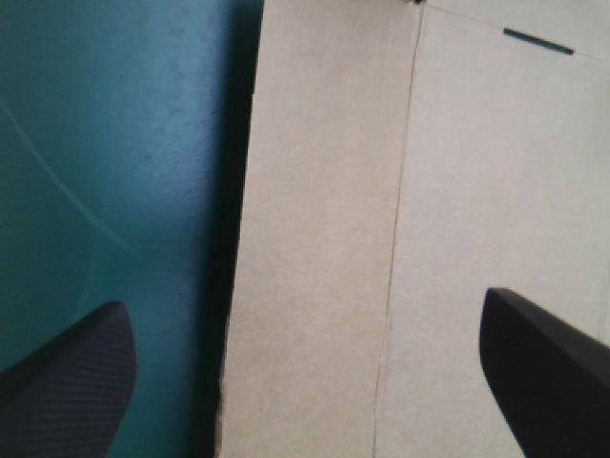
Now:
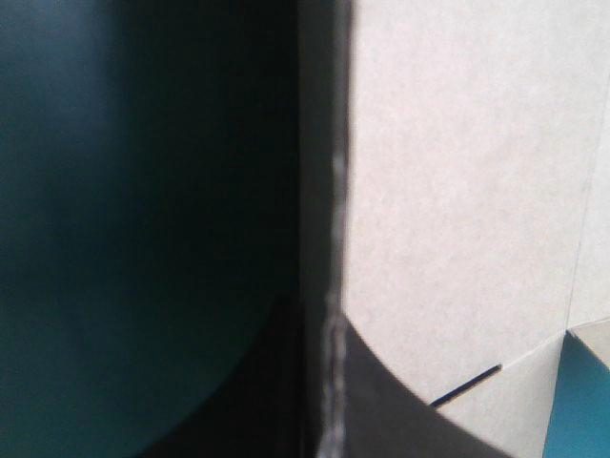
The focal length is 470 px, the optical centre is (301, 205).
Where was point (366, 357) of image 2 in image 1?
on the gripper
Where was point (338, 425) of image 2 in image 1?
on the gripper
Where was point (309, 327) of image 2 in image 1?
on the gripper
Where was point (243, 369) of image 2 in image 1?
on the gripper
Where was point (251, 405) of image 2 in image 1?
on the gripper
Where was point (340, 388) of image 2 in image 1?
on the gripper
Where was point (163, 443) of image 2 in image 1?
on the gripper
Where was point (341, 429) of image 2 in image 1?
on the gripper
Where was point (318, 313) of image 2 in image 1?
on the gripper
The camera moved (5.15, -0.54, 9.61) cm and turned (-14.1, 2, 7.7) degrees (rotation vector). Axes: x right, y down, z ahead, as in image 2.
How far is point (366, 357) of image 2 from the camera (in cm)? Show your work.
In image 1: it moves with the camera, so can't triangulate
Estimated depth ≈ 8.6 cm
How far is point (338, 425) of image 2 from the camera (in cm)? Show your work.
In image 1: it moves with the camera, so can't triangulate
Estimated depth ≈ 6.5 cm
